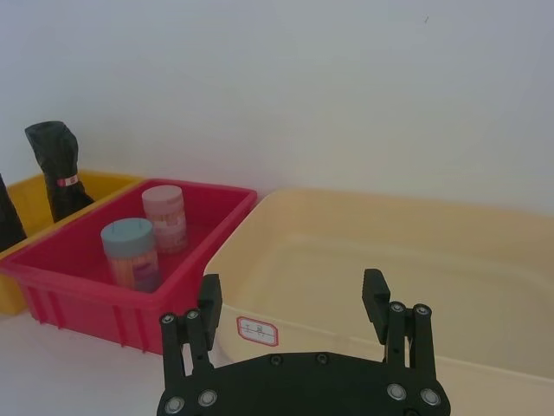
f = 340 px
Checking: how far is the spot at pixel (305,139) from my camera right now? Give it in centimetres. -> From the lens, the spot at pixel (305,139) is about 43.2cm away.
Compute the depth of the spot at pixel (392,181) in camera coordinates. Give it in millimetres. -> From the viewpoint of this photo, the spot at pixel (392,181) is 421mm away.
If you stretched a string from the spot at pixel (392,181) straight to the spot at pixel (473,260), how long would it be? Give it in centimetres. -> The straight-line distance between the spot at pixel (392,181) and the spot at pixel (473,260) is 12.9cm.
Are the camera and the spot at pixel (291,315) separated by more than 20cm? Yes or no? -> yes
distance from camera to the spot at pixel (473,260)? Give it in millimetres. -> The depth of the spot at pixel (473,260) is 388mm.
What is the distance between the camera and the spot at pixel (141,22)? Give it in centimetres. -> The z-distance from the camera to the spot at pixel (141,22) is 42.9cm.
